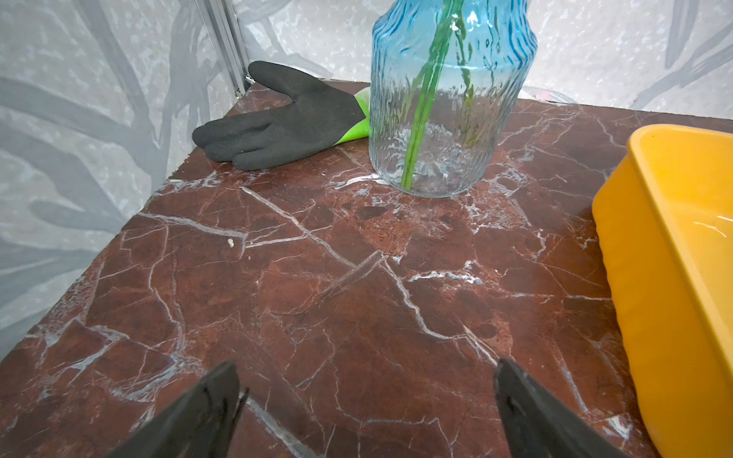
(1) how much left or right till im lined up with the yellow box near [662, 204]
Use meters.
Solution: right 0.179
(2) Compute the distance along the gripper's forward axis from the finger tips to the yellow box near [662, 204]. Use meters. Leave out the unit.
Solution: 0.081
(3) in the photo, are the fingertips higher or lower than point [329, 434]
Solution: higher
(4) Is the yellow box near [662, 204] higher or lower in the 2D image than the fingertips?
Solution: higher
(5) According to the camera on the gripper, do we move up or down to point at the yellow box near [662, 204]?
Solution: up
